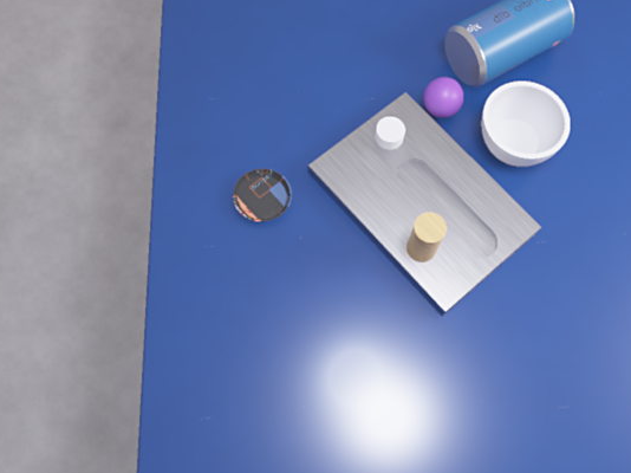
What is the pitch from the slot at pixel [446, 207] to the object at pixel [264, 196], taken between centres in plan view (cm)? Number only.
17.7
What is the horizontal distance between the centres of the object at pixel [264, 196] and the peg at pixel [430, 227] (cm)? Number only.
16.1
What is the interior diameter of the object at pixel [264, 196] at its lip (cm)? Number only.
5.4
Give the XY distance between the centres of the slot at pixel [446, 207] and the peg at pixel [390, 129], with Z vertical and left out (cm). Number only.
9.2
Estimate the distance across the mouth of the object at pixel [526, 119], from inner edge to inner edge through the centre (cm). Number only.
7.5
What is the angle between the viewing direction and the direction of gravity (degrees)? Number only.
22
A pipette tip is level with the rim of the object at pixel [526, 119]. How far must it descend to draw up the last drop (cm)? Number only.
4.1
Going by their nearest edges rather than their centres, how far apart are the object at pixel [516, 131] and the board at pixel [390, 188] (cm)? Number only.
1.8
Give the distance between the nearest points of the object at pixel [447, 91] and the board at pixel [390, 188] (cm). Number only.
0.4
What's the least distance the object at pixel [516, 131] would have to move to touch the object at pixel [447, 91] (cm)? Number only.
2.5
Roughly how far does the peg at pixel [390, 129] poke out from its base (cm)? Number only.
1.5
